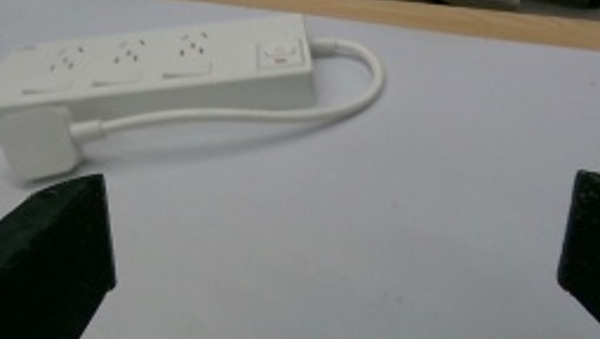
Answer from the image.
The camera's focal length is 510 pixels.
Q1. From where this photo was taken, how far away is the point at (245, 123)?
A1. Around 30.8 centimeters.

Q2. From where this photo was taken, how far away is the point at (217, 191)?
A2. Around 26.1 centimeters.

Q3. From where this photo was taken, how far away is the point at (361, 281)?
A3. Around 21.0 centimeters.

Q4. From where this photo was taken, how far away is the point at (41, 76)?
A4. Around 32.6 centimeters.

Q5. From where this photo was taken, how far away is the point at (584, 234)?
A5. Around 9.2 centimeters.

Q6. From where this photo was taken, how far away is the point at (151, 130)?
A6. Around 31.1 centimeters.

